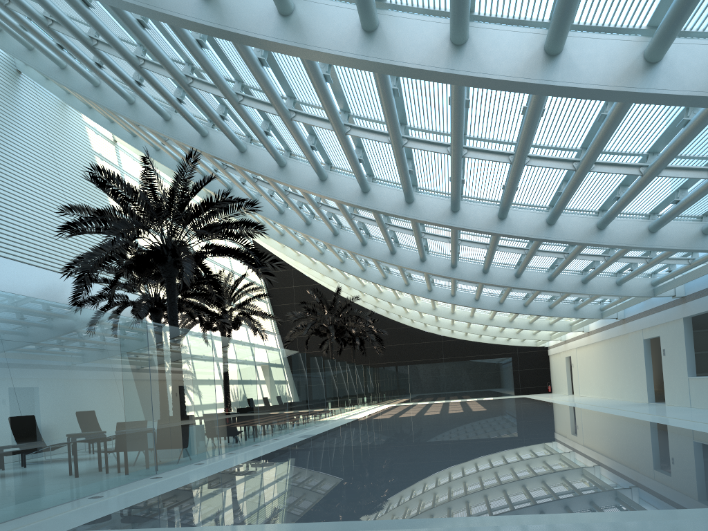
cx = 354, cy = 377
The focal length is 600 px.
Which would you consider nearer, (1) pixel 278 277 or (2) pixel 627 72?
(2) pixel 627 72

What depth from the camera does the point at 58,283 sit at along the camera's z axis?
1938cm

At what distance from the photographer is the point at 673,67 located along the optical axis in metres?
5.90

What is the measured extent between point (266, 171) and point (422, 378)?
30.0 meters

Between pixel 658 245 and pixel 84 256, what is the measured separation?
11507 mm

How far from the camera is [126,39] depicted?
1026 cm

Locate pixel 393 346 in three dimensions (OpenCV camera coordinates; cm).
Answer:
(287, -228, 4350)

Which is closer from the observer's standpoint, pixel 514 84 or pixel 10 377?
pixel 514 84

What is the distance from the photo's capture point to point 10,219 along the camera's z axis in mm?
17977

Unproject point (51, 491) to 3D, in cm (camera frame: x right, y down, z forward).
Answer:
(-381, 144, 760)

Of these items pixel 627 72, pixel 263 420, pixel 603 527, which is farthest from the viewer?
pixel 263 420

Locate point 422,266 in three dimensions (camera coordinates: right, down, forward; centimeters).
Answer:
(209, -340, 1846)

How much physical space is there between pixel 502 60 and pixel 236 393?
32.7 ft

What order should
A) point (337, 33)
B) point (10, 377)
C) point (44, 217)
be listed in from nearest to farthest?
point (337, 33)
point (10, 377)
point (44, 217)

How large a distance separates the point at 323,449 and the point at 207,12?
873 cm

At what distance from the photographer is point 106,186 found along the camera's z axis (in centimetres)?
1319

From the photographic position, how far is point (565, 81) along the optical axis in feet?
19.9

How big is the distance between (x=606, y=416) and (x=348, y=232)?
9381 mm

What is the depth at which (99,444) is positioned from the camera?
28.6ft

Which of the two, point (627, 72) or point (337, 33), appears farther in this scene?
point (337, 33)

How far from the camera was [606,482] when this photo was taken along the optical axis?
6.87 m

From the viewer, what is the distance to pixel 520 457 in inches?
376

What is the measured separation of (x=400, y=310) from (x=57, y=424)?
30.1 m
